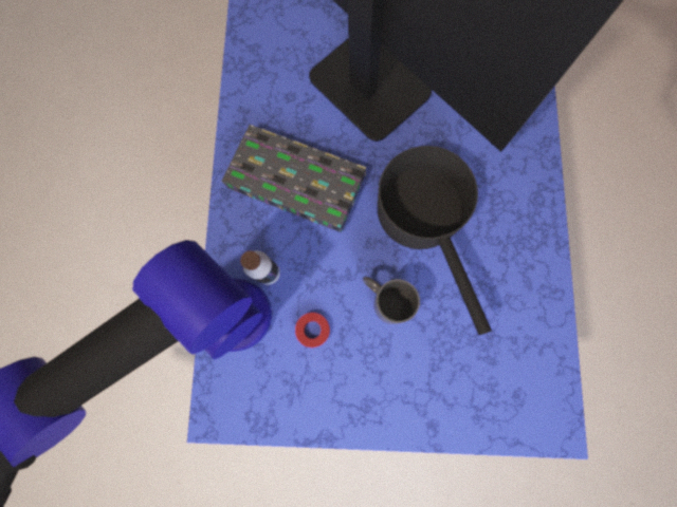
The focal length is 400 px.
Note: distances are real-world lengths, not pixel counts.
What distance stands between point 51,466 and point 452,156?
1653 mm

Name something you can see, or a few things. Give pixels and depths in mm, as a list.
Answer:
- box (294, 177): 756 mm
- pot (432, 209): 770 mm
- bottle (260, 267): 651 mm
- monitor (455, 59): 565 mm

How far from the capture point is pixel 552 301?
73.0cm

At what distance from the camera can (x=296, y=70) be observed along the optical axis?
2.783ft

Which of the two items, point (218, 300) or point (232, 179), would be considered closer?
point (218, 300)

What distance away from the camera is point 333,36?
860 millimetres

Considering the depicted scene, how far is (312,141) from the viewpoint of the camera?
81.4 cm

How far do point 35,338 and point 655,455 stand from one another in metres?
2.198

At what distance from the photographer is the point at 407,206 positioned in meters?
0.774

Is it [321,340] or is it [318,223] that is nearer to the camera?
[321,340]

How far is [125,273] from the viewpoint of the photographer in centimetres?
151.0

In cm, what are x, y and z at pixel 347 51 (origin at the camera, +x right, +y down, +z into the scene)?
(1.9, -42.7, 84.0)

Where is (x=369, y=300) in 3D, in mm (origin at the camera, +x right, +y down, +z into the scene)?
(58, 88, 745)

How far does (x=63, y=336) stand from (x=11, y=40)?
4.372 feet

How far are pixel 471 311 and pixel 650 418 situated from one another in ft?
3.900

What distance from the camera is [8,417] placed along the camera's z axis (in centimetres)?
52.7

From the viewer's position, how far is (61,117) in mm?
1653

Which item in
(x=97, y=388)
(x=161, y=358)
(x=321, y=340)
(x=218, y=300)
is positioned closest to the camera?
(x=218, y=300)
